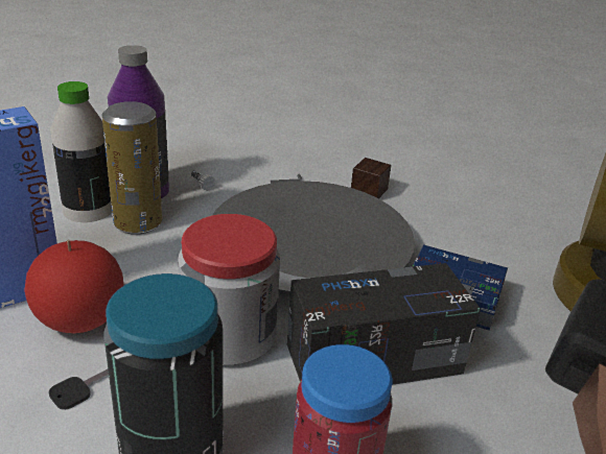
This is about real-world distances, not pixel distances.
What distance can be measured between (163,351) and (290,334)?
202 mm

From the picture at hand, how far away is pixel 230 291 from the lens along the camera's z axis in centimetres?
52.2

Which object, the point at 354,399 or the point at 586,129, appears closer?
the point at 354,399

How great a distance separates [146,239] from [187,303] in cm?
32.5

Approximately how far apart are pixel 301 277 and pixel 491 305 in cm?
18.3

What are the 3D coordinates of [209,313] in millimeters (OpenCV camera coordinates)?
(-56, 52, 406)

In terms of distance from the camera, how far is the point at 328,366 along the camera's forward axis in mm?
427

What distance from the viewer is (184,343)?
39.0 cm

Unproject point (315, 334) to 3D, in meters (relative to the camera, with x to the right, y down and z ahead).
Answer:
(0.009, 0.081, 0.509)

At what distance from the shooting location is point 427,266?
1.916 feet

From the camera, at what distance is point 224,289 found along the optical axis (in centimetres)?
52.0

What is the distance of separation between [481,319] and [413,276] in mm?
101

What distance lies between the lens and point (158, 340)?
38.4 centimetres

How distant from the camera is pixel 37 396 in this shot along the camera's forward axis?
0.53m

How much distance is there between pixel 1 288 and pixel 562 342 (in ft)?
1.57

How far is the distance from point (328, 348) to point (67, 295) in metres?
0.23

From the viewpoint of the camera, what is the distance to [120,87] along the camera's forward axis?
0.72 m

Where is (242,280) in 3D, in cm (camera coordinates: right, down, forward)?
(-4.7, 4.1, 52.4)

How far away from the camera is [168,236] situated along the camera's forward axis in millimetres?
730
